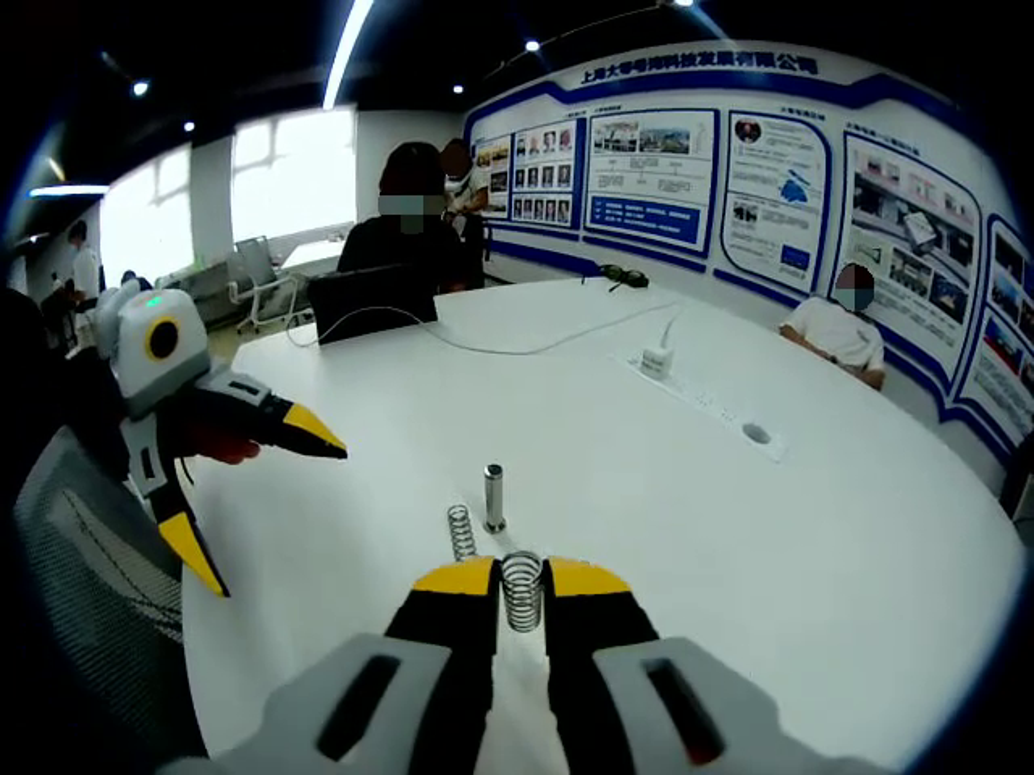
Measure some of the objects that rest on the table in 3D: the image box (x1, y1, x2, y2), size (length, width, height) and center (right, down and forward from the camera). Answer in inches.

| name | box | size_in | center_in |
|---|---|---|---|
| silver metal pin | [485, 463, 506, 534] | [0.5, 0.4, 2.2] | [-0.6, 3.1, 8.7] |

